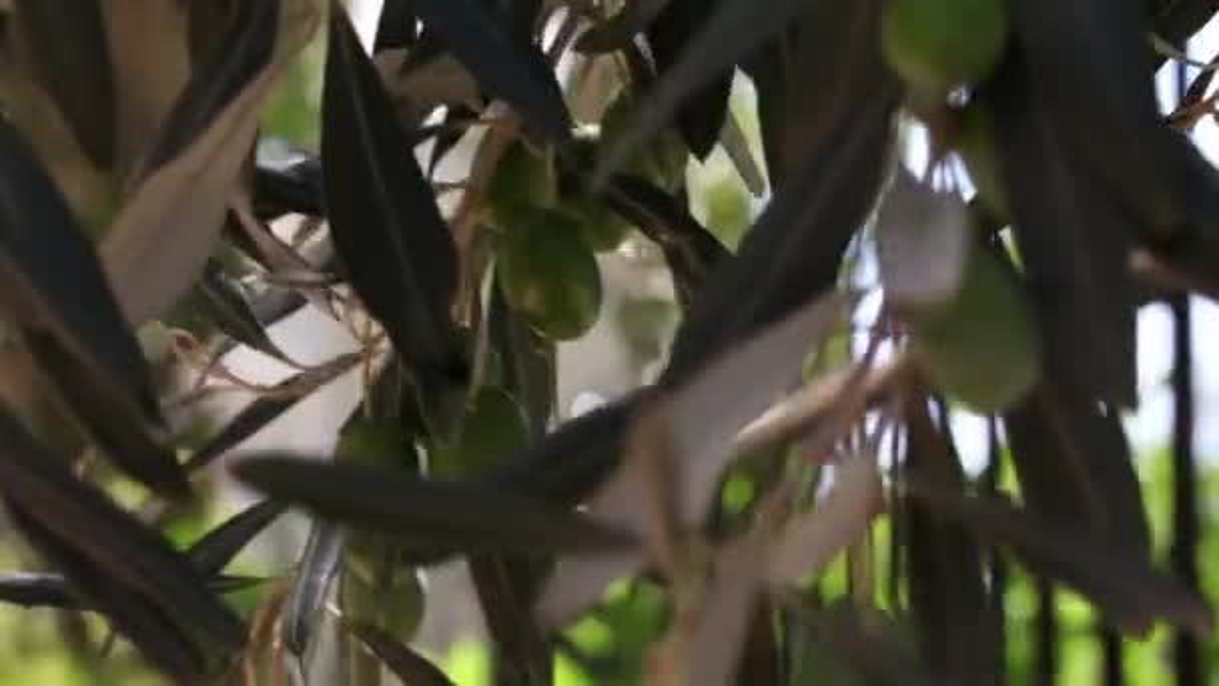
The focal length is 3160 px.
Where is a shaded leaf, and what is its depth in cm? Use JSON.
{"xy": [426, 508], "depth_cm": 42.3}
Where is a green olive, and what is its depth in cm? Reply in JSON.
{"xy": [981, 339], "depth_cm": 40.7}
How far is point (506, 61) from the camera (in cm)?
54.0
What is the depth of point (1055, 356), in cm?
43.0
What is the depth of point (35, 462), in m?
0.50
